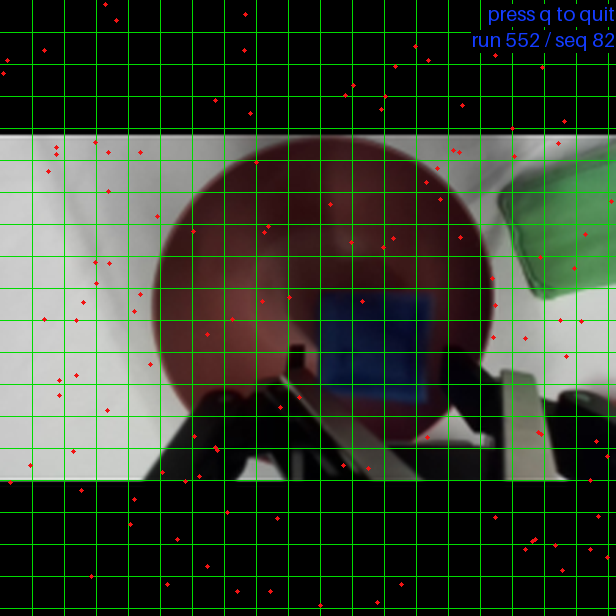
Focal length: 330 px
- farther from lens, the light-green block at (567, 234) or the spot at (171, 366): the light-green block at (567, 234)
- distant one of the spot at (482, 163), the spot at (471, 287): the spot at (482, 163)
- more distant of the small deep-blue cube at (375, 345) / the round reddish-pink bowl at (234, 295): the round reddish-pink bowl
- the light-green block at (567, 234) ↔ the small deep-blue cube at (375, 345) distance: 14.0 cm
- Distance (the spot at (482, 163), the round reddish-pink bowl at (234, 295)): 17.9 cm
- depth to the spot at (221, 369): 20.3 cm
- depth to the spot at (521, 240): 21.9 cm
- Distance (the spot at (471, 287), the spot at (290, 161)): 11.6 cm
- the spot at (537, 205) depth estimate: 20.5 cm
